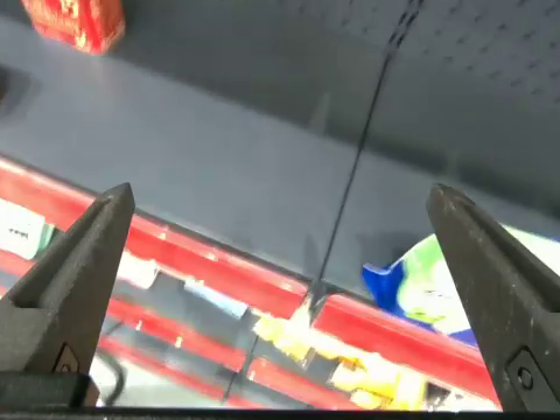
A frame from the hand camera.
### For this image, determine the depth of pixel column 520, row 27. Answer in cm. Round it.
40

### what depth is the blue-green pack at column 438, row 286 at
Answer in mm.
229

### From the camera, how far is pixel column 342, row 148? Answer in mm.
364

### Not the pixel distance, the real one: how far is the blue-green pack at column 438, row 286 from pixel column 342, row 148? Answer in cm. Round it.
17

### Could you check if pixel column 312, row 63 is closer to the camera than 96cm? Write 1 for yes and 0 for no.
1

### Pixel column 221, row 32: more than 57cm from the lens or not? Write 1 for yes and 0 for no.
0

